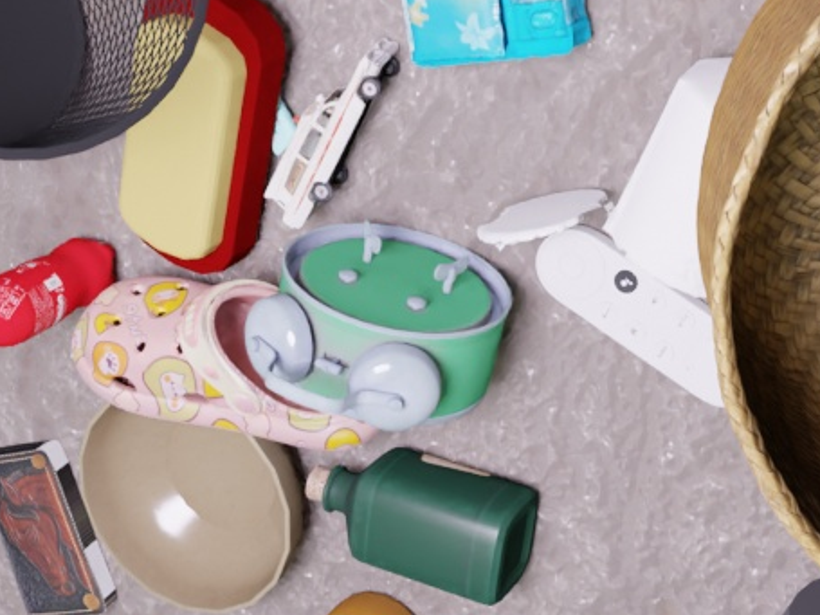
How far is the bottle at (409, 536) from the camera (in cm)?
95.2
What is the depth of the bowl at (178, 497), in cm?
102.5
